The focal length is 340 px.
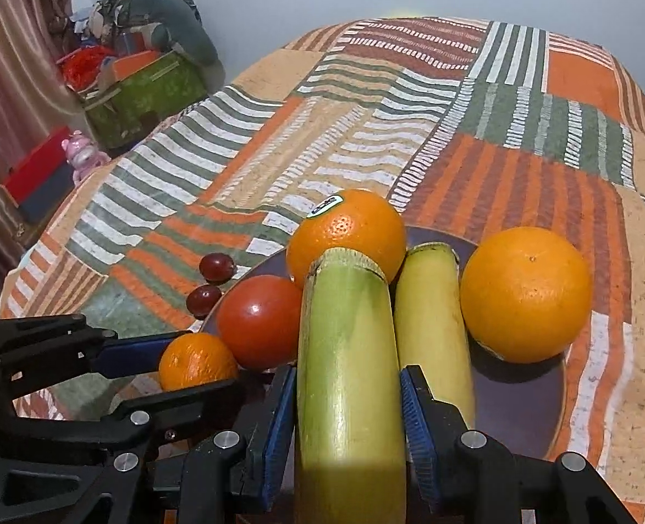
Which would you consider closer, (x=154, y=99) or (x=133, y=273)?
(x=133, y=273)

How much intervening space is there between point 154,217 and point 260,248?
6.07 inches

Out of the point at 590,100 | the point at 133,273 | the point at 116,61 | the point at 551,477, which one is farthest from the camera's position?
the point at 116,61

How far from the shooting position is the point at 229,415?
124 millimetres

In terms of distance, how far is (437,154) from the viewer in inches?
11.07

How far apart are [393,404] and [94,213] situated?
0.366 metres

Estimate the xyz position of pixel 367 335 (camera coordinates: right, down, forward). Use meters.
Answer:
(0.015, 0.024, 0.108)

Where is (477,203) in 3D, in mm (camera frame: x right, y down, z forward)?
(112, -45, 229)

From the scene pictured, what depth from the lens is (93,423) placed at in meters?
0.082

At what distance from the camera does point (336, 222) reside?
159 mm

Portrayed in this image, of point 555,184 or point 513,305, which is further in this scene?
point 555,184

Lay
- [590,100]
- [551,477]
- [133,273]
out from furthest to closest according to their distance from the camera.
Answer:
[590,100]
[133,273]
[551,477]

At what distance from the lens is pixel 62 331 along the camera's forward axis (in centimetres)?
13.0

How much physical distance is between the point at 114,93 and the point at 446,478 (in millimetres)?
1577

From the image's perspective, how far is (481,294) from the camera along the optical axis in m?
0.130

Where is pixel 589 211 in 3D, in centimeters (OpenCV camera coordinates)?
(20.1, -4.5, 19.9)

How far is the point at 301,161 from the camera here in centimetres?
29.7

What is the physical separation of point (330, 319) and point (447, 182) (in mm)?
188

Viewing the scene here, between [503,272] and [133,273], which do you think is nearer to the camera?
[503,272]

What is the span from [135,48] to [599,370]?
1687mm

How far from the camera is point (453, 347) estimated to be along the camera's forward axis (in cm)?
13.0

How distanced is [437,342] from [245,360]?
0.292 feet

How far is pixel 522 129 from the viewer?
0.958 feet
